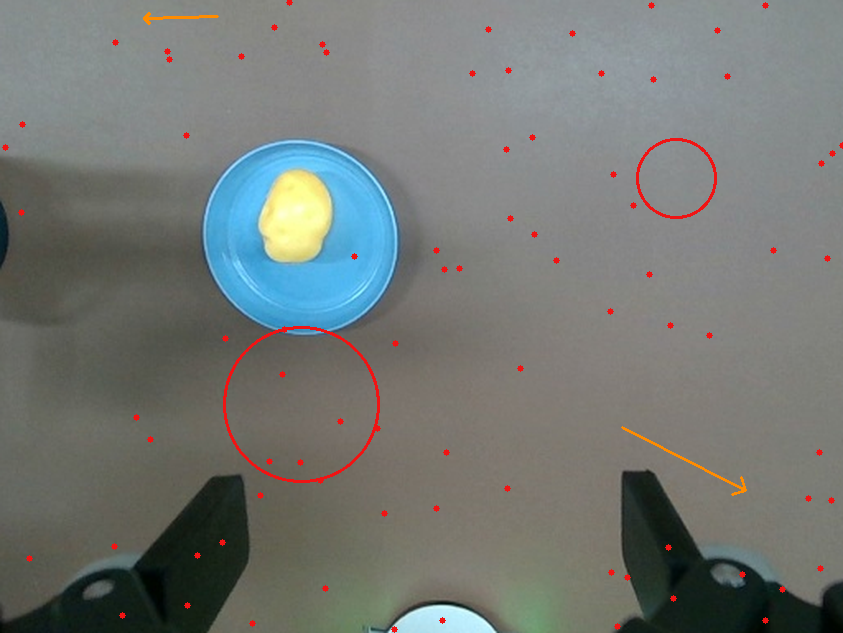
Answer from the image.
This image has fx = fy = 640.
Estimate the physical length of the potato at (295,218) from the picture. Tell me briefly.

I make the potato at (295,218) about 9.4 centimetres.

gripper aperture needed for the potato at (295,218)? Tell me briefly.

Approximately 6.6 centimetres.

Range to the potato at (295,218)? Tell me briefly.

It's roughly 61.0 centimetres from the lens.

